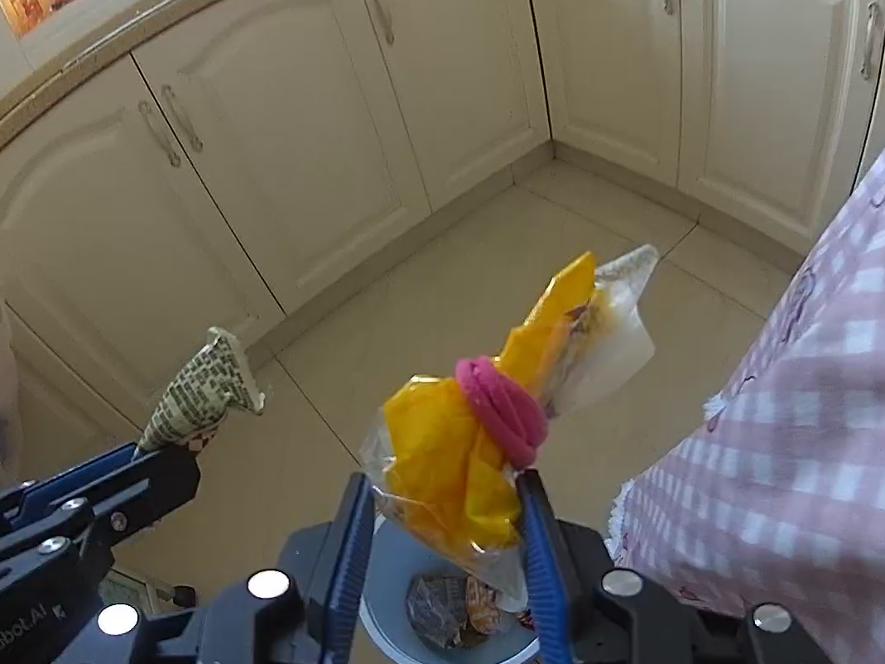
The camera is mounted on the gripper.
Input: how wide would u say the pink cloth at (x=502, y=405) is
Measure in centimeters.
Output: about 1.3 centimeters
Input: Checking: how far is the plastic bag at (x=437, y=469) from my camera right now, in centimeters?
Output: about 11.2 centimeters
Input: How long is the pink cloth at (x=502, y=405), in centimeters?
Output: about 2.7 centimeters
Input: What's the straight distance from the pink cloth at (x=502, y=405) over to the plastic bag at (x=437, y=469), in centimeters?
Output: about 2.0 centimeters
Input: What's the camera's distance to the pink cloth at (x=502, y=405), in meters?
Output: about 0.114 meters
